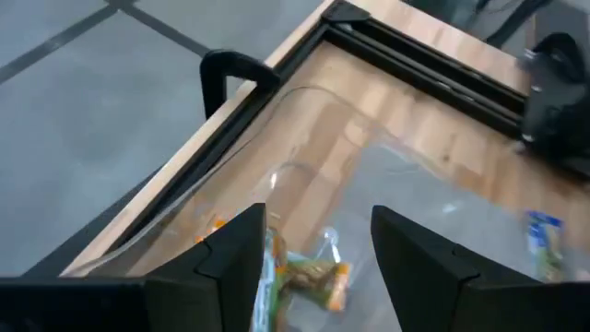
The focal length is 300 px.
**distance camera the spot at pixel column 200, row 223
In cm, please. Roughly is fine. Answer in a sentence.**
In this image, the depth of the spot at pixel column 200, row 223 is roughly 29 centimetres.

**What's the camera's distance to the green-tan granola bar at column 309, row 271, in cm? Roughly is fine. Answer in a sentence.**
The distance from the camera to the green-tan granola bar at column 309, row 271 is 26 centimetres.

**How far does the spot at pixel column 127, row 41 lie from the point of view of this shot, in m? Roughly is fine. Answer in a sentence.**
The depth of the spot at pixel column 127, row 41 is 1.50 metres.

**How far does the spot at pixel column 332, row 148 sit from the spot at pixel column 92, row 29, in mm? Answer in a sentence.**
The distance separating the spot at pixel column 92, row 29 and the spot at pixel column 332, row 148 is roughly 1716 millimetres.

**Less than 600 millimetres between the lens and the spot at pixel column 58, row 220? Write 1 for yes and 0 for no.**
0

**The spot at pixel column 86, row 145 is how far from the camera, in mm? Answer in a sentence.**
In camera coordinates, the spot at pixel column 86, row 145 has a depth of 1182 millimetres.

